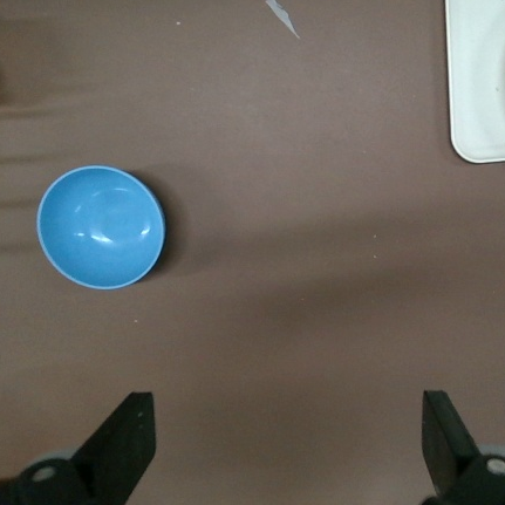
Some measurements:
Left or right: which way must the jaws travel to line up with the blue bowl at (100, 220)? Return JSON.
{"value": "left"}
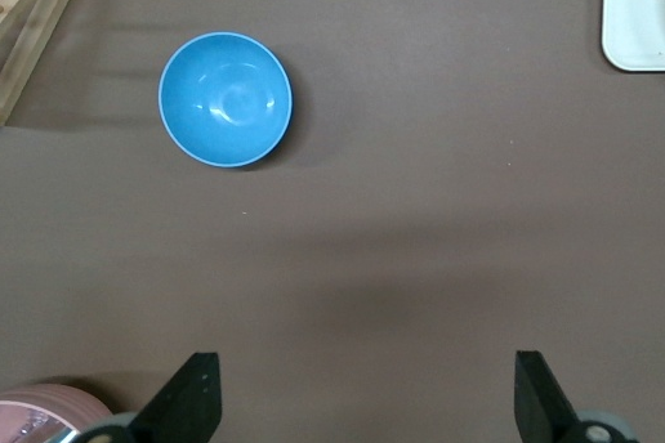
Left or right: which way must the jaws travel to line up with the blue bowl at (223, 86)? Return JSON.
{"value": "left"}
